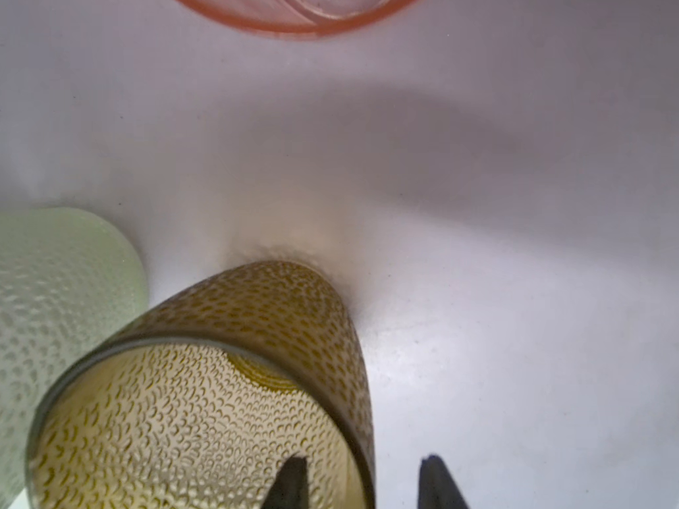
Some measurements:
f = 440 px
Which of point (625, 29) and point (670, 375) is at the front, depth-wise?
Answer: point (625, 29)
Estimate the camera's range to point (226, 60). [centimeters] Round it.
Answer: approx. 14 cm
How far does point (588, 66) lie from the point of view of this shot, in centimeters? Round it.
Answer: approx. 13 cm
